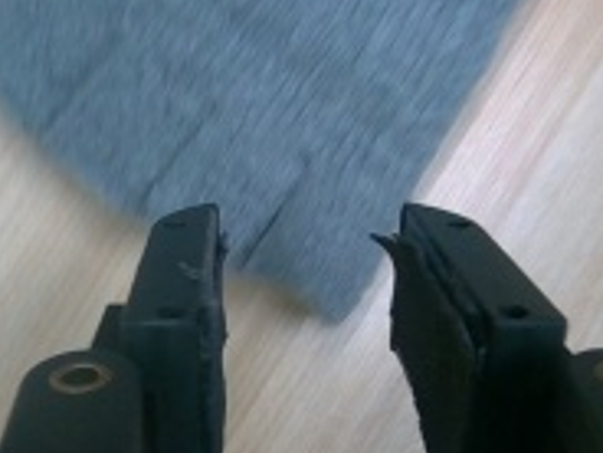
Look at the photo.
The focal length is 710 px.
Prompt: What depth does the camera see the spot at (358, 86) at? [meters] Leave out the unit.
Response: 0.156

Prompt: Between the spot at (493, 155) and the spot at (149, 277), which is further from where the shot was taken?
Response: spot at (493, 155)

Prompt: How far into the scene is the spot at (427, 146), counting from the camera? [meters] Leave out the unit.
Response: 0.159

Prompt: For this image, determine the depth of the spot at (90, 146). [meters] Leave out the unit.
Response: 0.142

